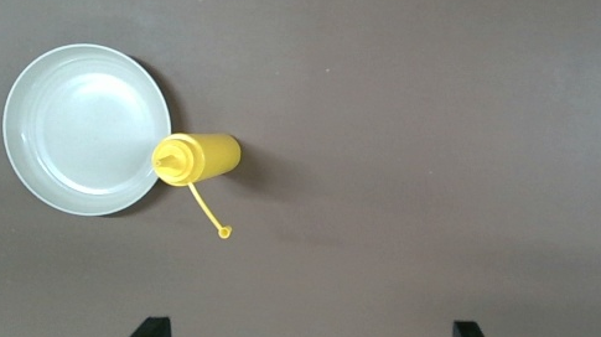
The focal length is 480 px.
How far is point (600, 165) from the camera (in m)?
0.56
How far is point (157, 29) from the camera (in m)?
0.56
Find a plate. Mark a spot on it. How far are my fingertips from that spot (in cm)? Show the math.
Where the fingertips would meet: pixel (315, 331), depth ~ 16.4 cm
Plate: pixel (87, 118), depth ~ 56.6 cm
Forward = object depth - fingertip depth = 56.6 - 16.4 = 40.2 cm
Right of the fingertips ~ -29.8 cm
Down from the fingertips ~ -10.6 cm
Straight-line distance = sqrt(forward**2 + right**2 + down**2) = sqrt(40.2**2 + (-29.8)**2 + (-10.6)**2) = 51.2 cm
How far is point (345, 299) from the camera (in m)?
0.58
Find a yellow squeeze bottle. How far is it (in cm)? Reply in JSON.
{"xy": [186, 160], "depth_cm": 42.0}
